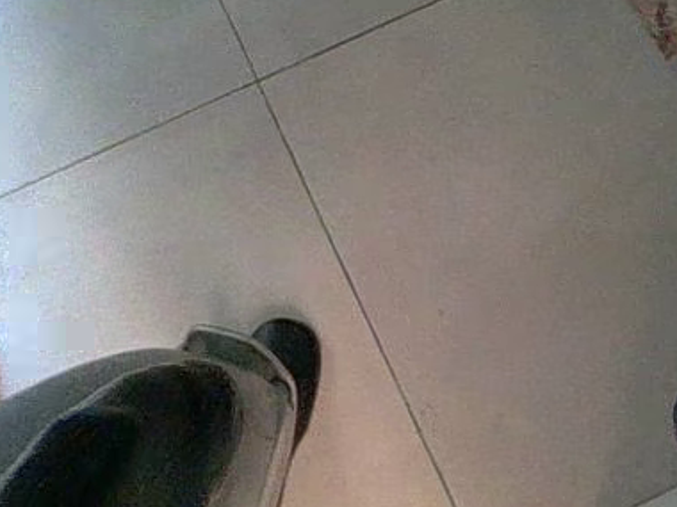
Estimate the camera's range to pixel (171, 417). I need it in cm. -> About 8.5 cm from the camera.
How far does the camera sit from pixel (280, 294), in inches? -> About 25.0 in from the camera.
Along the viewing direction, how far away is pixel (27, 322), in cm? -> Roughly 64.8 cm from the viewpoint.
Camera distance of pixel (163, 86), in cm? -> I'd estimate 64.6 cm.
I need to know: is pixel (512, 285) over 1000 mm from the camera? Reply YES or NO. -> NO
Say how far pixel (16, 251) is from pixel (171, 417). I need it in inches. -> About 24.5 in, straight-line.
